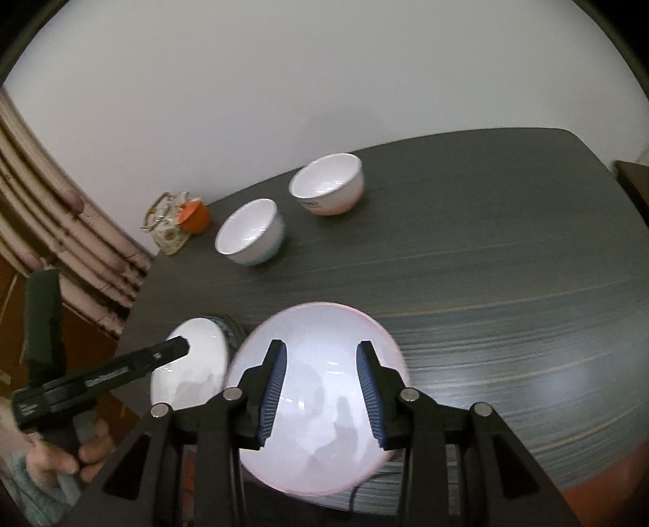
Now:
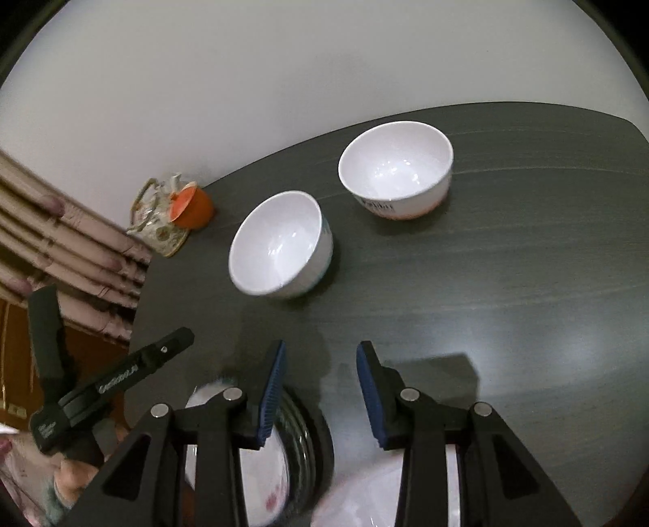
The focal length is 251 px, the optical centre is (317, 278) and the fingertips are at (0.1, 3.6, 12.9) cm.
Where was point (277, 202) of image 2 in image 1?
[251, 206]
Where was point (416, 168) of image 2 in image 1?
[338, 176]
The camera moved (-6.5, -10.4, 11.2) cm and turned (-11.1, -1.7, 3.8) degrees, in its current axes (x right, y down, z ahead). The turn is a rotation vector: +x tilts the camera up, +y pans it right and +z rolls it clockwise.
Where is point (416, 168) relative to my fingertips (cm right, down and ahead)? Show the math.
Same point in image 1: (338, 176)
Lens distortion: too large to triangulate
Estimated depth: about 22.9 cm
Right of the camera: about 10.3 cm
Down from the camera: about -11.6 cm
Offset = (right, down, depth) - fingertips = (10.3, -11.6, 22.9) - (0.1, 3.6, 12.9) = (10.2, -15.2, 10.0) cm
If I closed now, would that point be between the fingertips? no
